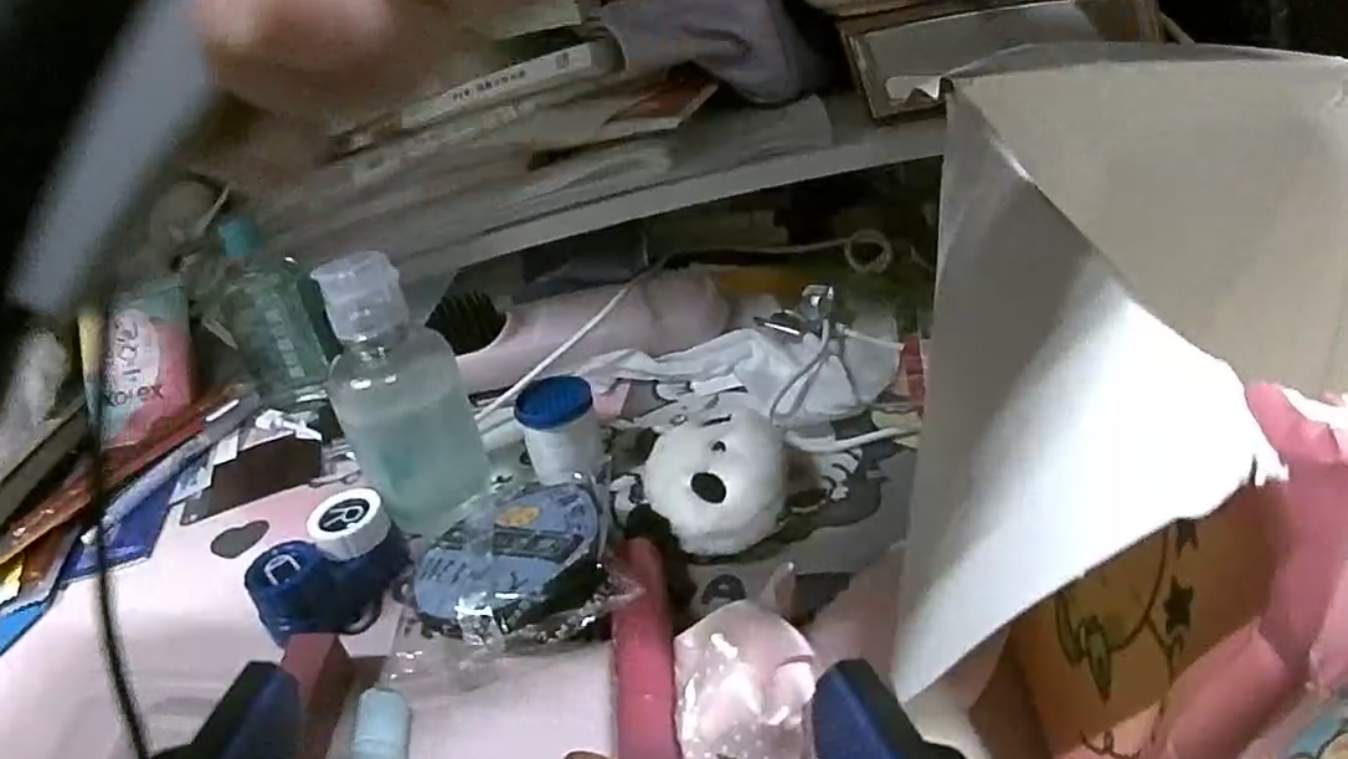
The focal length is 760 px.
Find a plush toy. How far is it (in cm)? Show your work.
Pixel: (716, 476)
Endpoints: (655, 511), (784, 457)
Apparent span = √((784 - 655)² + (511 - 457)²) = 140 px
Physical span ≈ 4.5 cm
Distance from the camera = focal length × physical span / apparent span = 760 × 4.5 / 140 = 24.4 cm
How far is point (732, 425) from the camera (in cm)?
24.7
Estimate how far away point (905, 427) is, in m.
0.268
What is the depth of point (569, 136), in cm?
35.0
